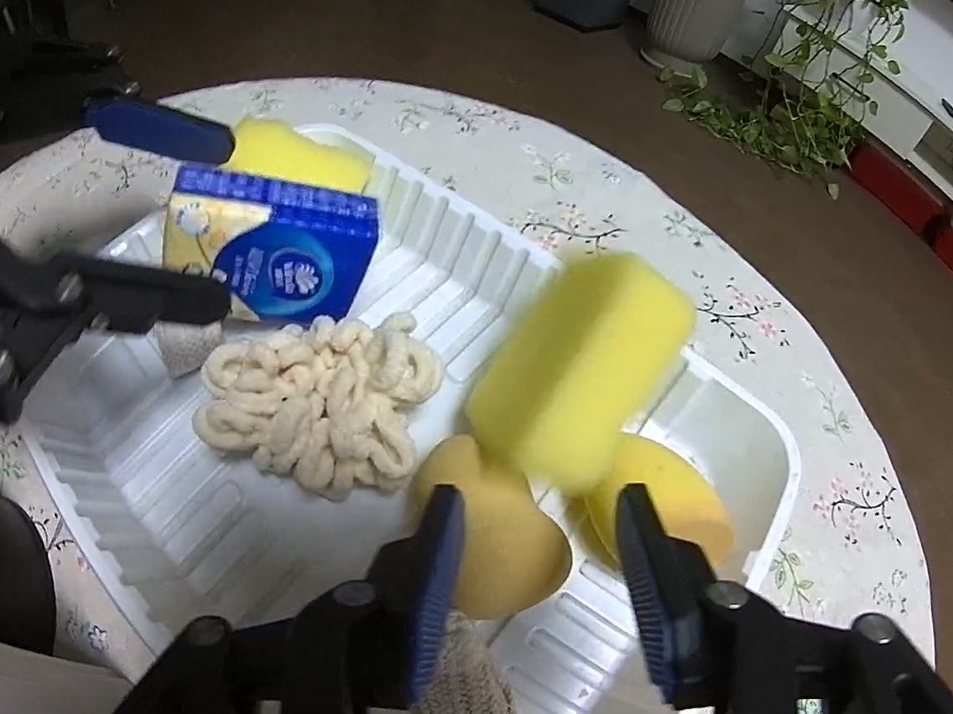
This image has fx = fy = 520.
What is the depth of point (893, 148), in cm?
112.7
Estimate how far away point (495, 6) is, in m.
1.540
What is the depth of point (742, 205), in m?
1.129
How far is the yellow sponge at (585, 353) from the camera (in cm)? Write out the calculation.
True size ≈ 6.8 cm
Opposite edges: (517, 467), (643, 260)
Apparent size = √((643 − 517)² + (467 − 260)²) = 242 px
Depth = focal length × true size / apparent size = 520 × 6.8 / 242 = 14.6 cm
